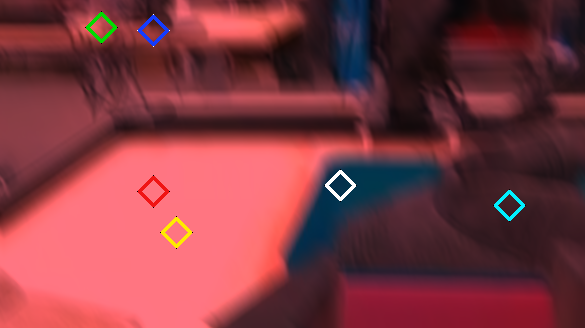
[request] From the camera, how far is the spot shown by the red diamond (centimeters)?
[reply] 69
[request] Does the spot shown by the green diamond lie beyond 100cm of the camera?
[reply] yes
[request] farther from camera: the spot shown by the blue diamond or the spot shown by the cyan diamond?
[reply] spot shown by the blue diamond
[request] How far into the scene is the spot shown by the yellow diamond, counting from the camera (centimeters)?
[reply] 59
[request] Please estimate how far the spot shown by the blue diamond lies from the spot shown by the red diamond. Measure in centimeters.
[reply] 163
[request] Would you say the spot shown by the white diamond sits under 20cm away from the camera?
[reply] no
